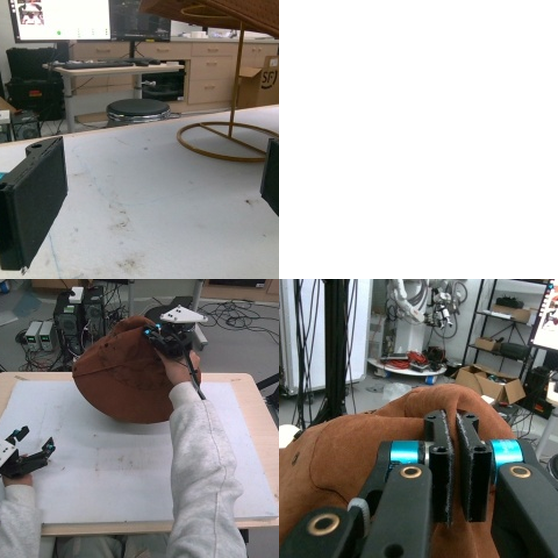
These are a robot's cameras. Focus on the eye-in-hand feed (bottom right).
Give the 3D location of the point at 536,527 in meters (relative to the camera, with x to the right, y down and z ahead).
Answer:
(0.024, 0.022, 0.050)

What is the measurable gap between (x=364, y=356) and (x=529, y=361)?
1.743 metres

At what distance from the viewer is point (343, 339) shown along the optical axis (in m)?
1.223

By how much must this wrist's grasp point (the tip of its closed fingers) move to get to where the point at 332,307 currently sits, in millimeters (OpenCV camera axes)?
(-397, -509, 1032)

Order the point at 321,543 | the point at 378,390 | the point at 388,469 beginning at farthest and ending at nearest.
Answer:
the point at 378,390
the point at 388,469
the point at 321,543

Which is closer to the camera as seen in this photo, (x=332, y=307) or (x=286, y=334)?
(x=332, y=307)

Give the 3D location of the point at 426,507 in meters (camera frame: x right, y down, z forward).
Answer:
(0.002, 0.019, 0.055)

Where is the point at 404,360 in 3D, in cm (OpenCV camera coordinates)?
(-14.9, -64.8, 284.6)

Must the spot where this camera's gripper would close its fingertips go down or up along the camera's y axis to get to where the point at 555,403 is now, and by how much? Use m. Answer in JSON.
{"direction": "up", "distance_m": 0.071}

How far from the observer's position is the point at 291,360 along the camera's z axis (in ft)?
5.722

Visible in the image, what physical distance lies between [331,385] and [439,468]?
1338 millimetres

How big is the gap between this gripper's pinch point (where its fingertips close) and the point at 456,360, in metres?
3.271

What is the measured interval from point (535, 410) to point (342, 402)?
205.3 cm

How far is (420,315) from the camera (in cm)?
257.9

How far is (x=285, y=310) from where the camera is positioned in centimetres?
158.9

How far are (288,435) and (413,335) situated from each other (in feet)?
8.010

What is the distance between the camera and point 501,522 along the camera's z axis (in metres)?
0.071

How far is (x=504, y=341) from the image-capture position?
2977 mm

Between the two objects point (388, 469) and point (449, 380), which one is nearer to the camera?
point (388, 469)

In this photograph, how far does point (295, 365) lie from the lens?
5.857ft

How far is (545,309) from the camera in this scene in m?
1.332

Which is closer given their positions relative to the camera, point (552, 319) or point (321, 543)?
point (321, 543)

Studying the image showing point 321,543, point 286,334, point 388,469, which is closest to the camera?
point 321,543

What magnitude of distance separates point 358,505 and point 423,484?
0.054ft

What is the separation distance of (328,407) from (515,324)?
94.26 inches

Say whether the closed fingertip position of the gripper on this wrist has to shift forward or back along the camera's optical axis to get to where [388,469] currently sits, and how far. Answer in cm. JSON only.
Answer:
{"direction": "back", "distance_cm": 3.3}

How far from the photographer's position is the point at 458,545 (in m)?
0.097
